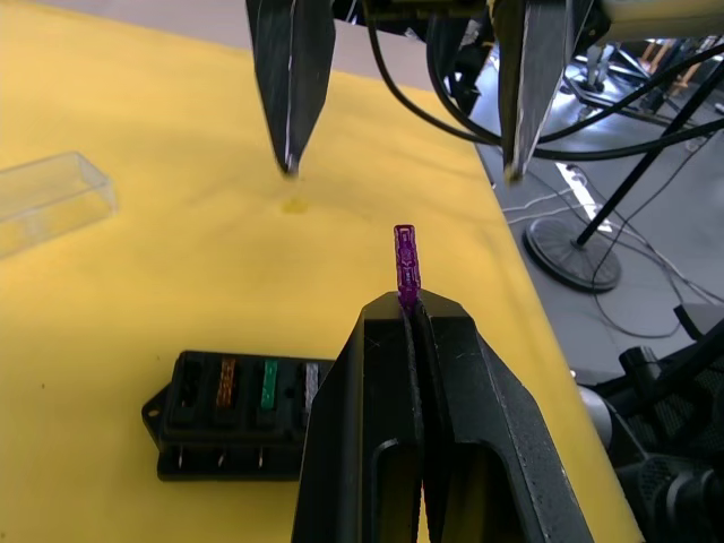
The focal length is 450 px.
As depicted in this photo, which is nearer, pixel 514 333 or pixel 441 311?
pixel 441 311

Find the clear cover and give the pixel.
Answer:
(51, 198)

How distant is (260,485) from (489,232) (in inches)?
9.46

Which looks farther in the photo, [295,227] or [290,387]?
[295,227]

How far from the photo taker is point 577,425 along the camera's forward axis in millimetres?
236

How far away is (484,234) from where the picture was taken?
1.096 ft

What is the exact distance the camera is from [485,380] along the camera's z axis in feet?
0.21

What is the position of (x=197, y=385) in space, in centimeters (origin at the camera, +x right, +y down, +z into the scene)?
(-6.2, 4.5, 16.9)

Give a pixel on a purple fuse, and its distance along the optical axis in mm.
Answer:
(407,266), 98 mm

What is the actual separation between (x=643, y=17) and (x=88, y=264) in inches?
13.05

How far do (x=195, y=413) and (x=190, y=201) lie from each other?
15.3 centimetres

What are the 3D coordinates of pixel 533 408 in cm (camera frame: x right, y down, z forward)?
(2.5, 2.1, 6.4)

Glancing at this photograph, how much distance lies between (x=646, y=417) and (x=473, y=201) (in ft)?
1.79

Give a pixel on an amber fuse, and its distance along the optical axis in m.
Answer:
(225,382), 0.168 m

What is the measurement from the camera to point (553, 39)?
3.64 inches

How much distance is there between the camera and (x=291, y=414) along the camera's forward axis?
0.559ft

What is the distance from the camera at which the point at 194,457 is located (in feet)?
0.55

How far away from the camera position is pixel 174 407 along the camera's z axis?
16.1 centimetres

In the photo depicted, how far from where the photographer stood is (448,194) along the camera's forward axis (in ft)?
1.18

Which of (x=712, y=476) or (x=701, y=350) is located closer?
(x=712, y=476)
